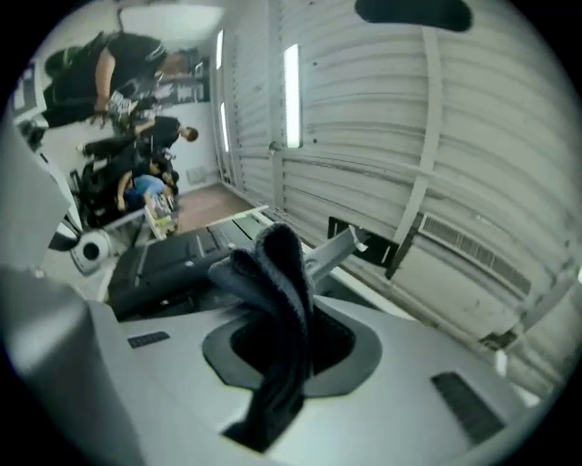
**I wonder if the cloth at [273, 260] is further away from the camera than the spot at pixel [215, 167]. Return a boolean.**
False

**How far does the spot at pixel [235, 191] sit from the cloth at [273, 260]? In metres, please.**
4.042 m.

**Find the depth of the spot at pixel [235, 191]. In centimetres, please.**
361.9 cm.

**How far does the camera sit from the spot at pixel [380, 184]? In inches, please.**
47.3 in.

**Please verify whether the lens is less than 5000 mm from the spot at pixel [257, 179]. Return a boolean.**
True

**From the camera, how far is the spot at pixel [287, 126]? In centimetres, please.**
130.3 cm.

